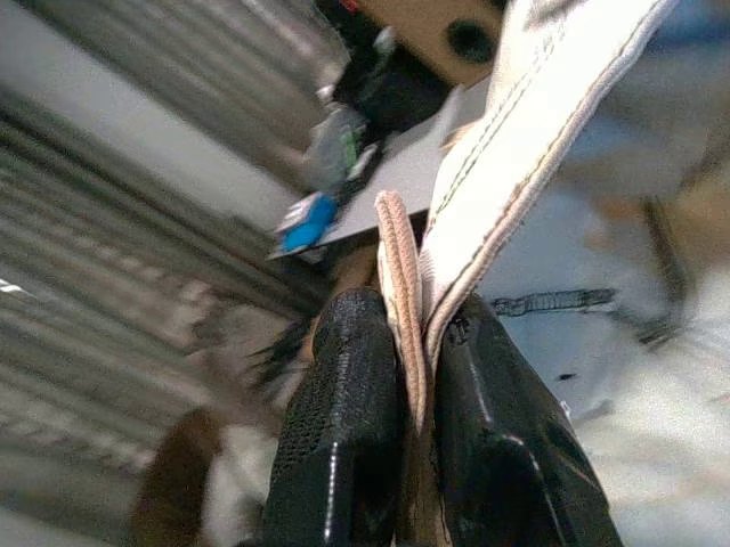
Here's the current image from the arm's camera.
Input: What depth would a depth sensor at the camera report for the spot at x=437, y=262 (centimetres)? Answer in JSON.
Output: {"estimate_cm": 8.0}
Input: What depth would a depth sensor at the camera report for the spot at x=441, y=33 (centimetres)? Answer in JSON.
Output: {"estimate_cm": 95.9}
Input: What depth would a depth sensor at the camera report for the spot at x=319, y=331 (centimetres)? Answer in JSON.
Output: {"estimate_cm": 7.7}
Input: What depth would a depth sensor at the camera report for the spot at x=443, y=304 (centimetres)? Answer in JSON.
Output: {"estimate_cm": 7.4}
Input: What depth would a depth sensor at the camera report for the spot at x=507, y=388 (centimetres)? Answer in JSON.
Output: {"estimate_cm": 6.2}
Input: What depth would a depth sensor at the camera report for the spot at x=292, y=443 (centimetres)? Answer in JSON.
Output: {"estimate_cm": 6.2}
